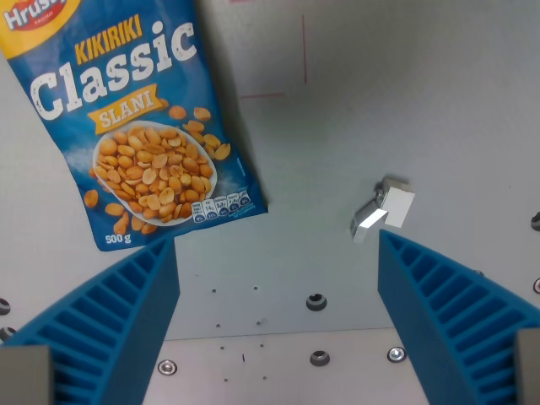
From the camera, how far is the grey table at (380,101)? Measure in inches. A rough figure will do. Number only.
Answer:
19
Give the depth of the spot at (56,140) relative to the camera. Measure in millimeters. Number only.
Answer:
452
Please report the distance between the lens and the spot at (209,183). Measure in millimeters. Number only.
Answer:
469
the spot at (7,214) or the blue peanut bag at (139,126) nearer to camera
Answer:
blue peanut bag at (139,126)
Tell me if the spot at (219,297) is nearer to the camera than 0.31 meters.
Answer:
No
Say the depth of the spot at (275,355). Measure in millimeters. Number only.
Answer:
621
